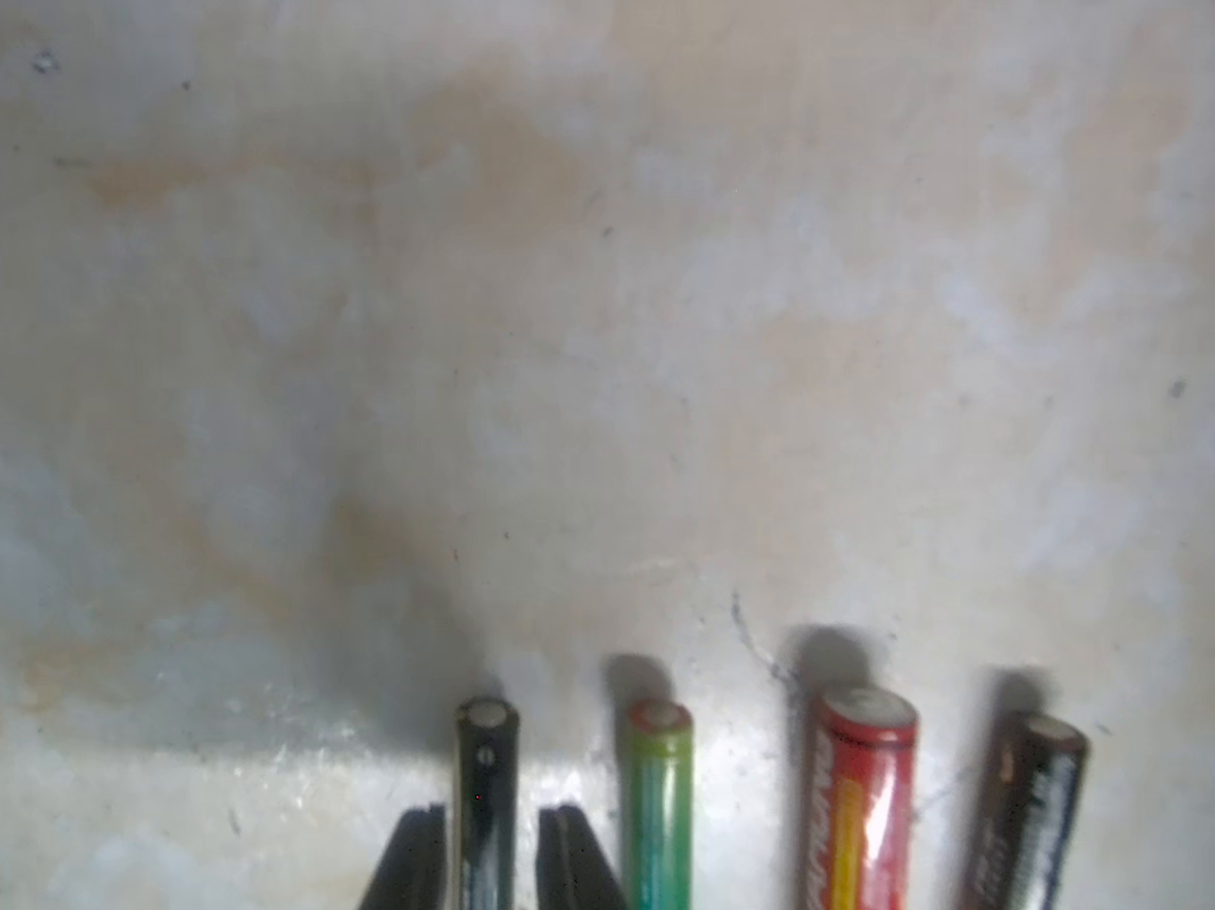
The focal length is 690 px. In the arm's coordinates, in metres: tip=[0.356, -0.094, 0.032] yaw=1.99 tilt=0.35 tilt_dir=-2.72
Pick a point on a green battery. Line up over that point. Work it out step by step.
Green battery: pixel (660, 752)
Going straight down, the gripper lands at: (509, 798)
Gap right in the picture ~ 0.022 m
Gap up in the picture ~ 0.008 m
Picture right, in the arm's axes = (cos(yaw), sin(yaw)) = (cos(1.99), sin(1.99)) = (-0.407, 0.913)
Picture up, in the arm's axes = (-sin(yaw), cos(yaw)) = (-0.913, -0.407)
Move = gap right * picture right + gap up * picture up = 0.022 * (-0.407, 0.913) + 0.008 * (-0.913, -0.407) = (-0.016, 0.017) m
Goal = tip + move = (0.356, -0.094) + (-0.016, 0.017) = (0.340, -0.077) m
Distance to move = sqrt((-0.016)**2 + 0.017**2) = 0.023 m
Lined up before the move (within 0.02 m)? 0.023 >= 0.02, so no
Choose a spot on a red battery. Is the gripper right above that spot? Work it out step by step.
Red battery: pixel (866, 722)
Going straight down, the gripper lands at: (509, 798)
Gap right in the picture ~ 0.052 m
Gap up in the picture ~ 0.013 m
Picture right, in the arm's axes = (cos(yaw), sin(yaw)) = (cos(1.99), sin(1.99)) = (-0.407, 0.913)
Picture up, in the arm's axes = (-sin(yaw), cos(yaw)) = (-0.913, -0.407)
Move = gap right * picture right + gap up * picture up = 0.052 * (-0.407, 0.913) + 0.013 * (-0.913, -0.407) = (-0.033, 0.042) m
Goal = tip + move = (0.356, -0.094) + (-0.033, 0.042) = (0.323, -0.052) m
Distance to move = sqrt((-0.033)**2 + 0.042**2) = 0.053 m
Lined up (within 0.02 m)? 0.053 >= 0.02, so no
